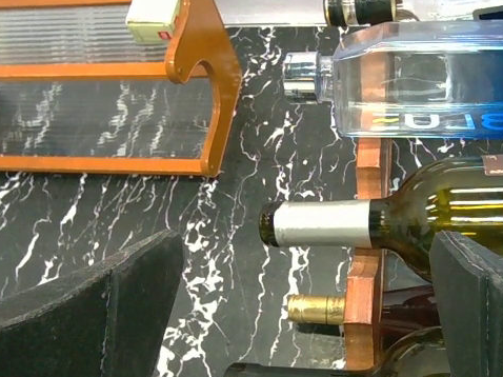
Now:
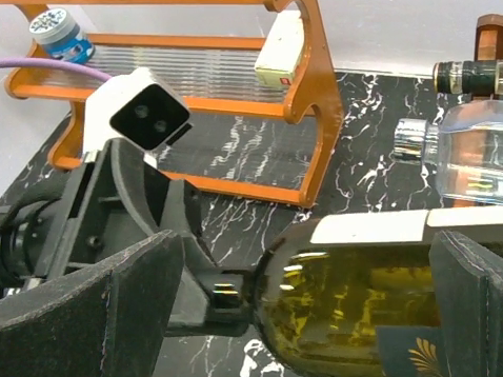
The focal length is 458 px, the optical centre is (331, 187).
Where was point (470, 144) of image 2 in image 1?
[370, 74]
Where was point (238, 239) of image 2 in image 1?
[138, 221]
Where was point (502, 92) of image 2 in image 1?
[401, 19]
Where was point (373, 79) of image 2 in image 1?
[269, 32]
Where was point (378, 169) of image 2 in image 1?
[284, 126]
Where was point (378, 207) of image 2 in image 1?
[289, 167]
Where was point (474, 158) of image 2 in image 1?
[376, 91]
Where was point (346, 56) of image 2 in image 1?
[238, 9]
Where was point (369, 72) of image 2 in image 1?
[266, 24]
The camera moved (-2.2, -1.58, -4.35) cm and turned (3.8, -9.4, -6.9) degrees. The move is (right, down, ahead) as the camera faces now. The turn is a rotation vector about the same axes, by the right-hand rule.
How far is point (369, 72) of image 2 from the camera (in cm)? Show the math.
Same point in image 1: (266, 24)
Lens distortion: small
Corrected for the turn = (266, 24) rotated by (-3.8, 9.4, 6.9) degrees = (360, 56)
Parallax in y = 56 - 72 = -16 px
Pixels from centre = 56 - 187 = -131 px
Depth = (focal length * move down - pixels from centre * move ahead) / parallax = (458 * (-1.58) - (-131) * (-4.35)) / (-16) = (-723.64 - 569.85) / (-16) = -1293.49 / (-16) = 80.8 cm
